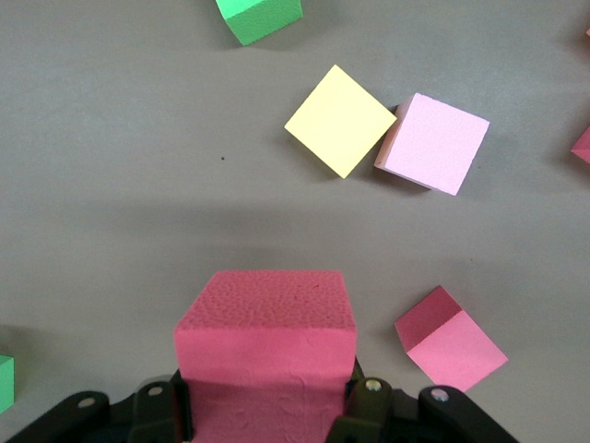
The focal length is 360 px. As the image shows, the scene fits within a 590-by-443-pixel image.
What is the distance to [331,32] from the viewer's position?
0.318 m

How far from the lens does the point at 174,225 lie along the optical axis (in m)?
0.359

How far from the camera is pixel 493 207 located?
32.7cm

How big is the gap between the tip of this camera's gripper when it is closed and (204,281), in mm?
219

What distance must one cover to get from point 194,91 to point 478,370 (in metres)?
0.351

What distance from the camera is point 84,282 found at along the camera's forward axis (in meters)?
0.377

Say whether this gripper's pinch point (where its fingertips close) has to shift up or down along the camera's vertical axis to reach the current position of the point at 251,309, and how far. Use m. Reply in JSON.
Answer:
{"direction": "up", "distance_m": 0.027}

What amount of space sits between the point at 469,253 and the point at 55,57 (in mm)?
440

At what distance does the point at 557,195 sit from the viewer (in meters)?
0.320

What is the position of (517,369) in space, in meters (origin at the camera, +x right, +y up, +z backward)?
(0.218, -0.145, -0.349)

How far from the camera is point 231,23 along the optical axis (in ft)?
0.911

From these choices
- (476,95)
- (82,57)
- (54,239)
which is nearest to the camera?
(476,95)

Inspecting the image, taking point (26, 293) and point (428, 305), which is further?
point (26, 293)

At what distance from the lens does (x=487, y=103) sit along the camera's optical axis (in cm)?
31.4

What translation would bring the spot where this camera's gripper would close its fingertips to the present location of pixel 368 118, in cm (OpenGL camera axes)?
(6.4, 13.8, -10.5)

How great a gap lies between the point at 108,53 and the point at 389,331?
385 millimetres

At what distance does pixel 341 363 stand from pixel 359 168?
24.1 cm

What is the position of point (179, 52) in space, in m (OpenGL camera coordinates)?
(-0.110, 0.160, -0.332)

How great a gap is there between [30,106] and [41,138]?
0.033 meters

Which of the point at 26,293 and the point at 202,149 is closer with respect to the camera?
the point at 202,149

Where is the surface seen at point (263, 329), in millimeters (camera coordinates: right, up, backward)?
(-11, -35, -117)

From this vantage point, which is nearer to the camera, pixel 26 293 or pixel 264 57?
pixel 264 57

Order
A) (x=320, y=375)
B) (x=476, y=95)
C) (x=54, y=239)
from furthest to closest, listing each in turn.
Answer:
1. (x=54, y=239)
2. (x=476, y=95)
3. (x=320, y=375)

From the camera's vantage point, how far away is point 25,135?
358mm

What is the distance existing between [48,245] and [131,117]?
16.5 cm

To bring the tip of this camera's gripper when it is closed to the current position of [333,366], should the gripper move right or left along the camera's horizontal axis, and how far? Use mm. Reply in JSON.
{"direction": "right", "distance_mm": 23}

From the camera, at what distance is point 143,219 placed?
1.184 ft
